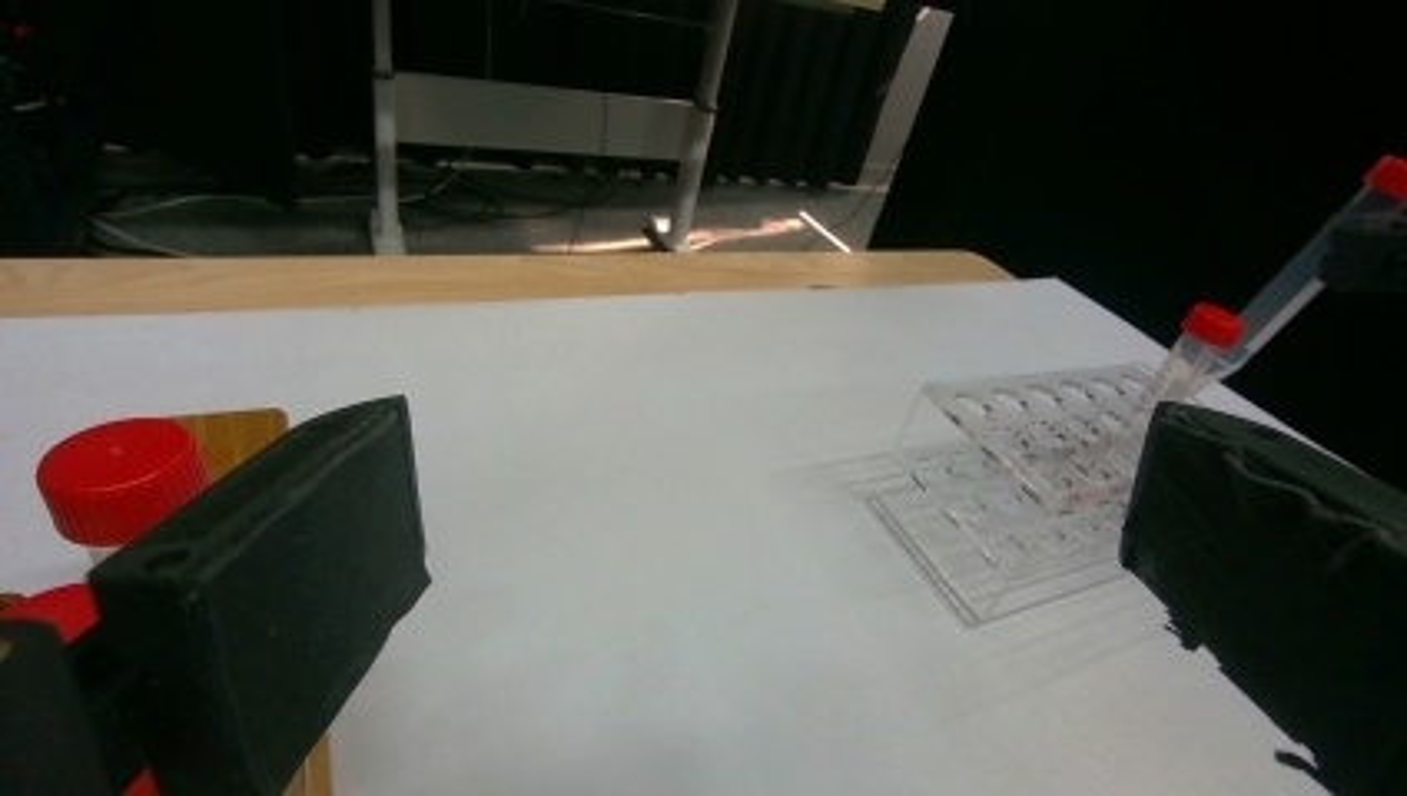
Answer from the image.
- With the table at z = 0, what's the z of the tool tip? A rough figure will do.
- 16 cm
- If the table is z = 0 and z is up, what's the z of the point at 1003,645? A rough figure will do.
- 0 cm
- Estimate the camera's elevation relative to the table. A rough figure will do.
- 22 cm
